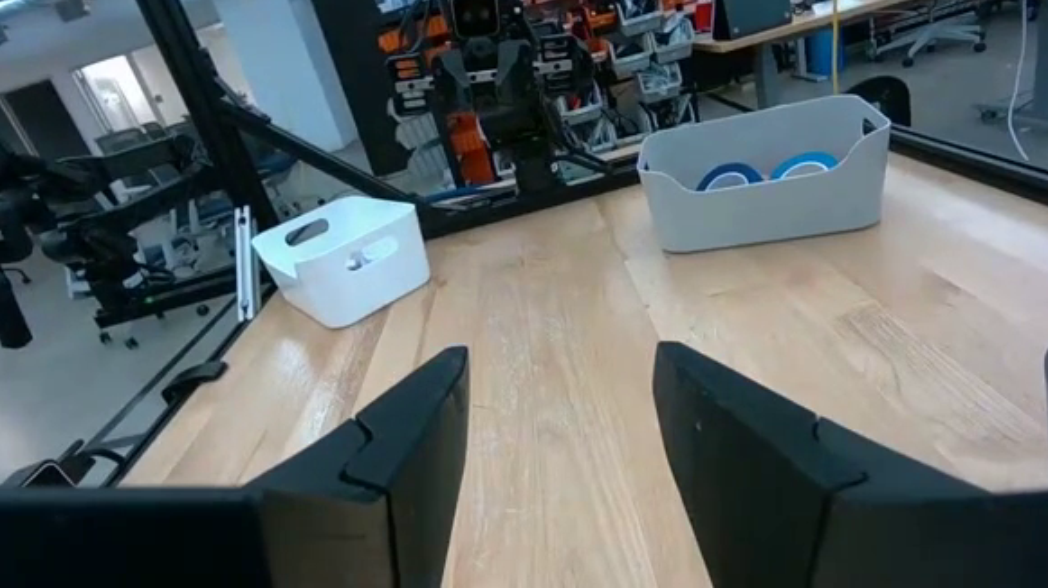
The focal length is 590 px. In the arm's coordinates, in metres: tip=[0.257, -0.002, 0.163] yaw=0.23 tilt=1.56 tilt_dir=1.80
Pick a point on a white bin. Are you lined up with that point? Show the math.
White bin: pixel (819, 202)
Going straight down, the gripper lands: below the image
Gap right in the image ≈ 0.213 m
Gap up in the image ≈ 0.354 m
Image right, in the arm's axes = (cos(yaw), sin(yaw)) = (cos(0.23), sin(0.23)) = (0.974, 0.228)
Image up, in the arm's axes = (-sin(yaw), cos(yaw)) = (-0.228, 0.974)
Move = gap right × image right + gap up × image up = 0.213 × (0.974, 0.228) + 0.354 × (-0.228, 0.974) = (0.127, 0.393) m
Goal = tip + move = (0.257, -0.002) + (0.127, 0.393) = (0.384, 0.391) m
Length of the move = √(0.127² + 0.393²) = 0.413 m
Lined up (within 0.02 m)? 0.413 ≥ 0.02, so no
